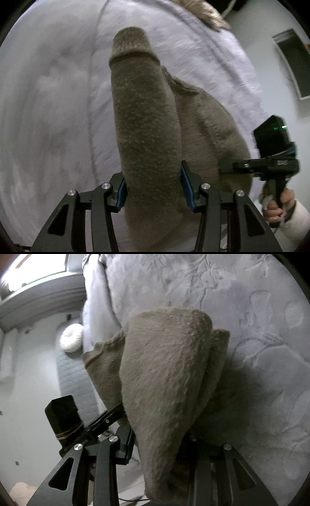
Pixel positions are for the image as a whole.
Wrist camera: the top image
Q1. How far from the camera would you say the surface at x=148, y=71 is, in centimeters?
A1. About 8.5 centimeters.

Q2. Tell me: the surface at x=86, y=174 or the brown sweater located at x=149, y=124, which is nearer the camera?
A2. The brown sweater located at x=149, y=124.

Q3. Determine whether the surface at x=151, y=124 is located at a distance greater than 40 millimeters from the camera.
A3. Yes.

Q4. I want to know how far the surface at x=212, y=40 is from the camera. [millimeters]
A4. About 288 millimeters.

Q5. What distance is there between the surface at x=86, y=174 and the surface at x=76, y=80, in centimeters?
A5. About 15.1 centimeters.

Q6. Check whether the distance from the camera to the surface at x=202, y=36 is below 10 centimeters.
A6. No.

